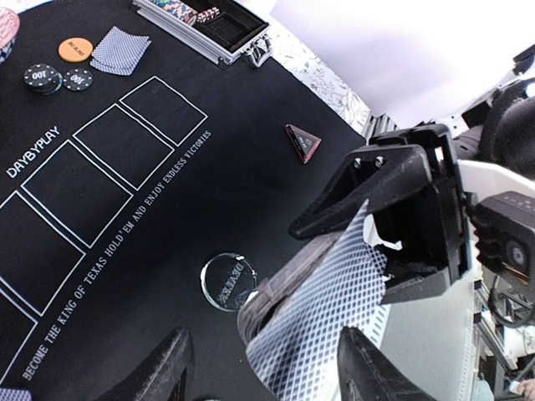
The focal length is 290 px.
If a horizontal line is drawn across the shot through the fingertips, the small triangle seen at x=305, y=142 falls above it.
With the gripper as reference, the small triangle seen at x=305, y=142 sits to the right.
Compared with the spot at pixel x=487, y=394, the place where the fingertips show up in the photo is higher.
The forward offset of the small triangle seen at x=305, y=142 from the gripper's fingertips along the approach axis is 37 cm.
